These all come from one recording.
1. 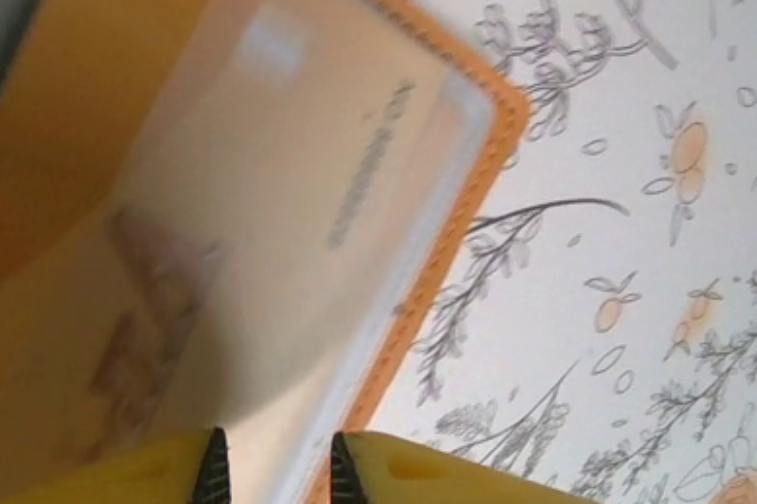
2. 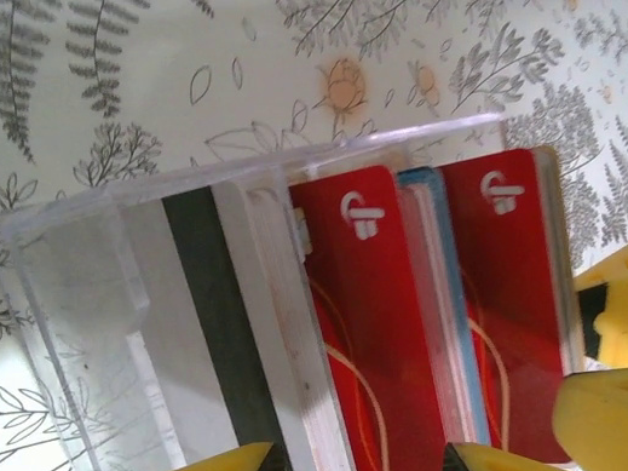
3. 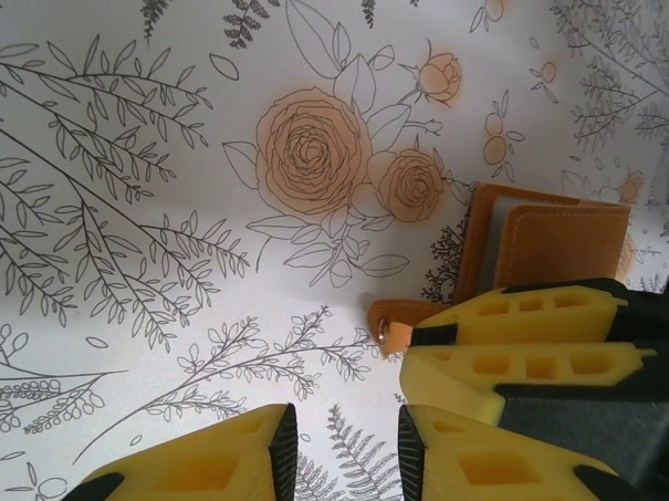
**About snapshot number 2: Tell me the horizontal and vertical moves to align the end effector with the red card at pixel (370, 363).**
0.2 centimetres to the right, 0.6 centimetres up

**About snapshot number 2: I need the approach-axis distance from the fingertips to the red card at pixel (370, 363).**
2.6 centimetres

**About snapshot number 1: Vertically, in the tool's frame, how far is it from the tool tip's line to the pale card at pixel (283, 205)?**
2.6 centimetres up

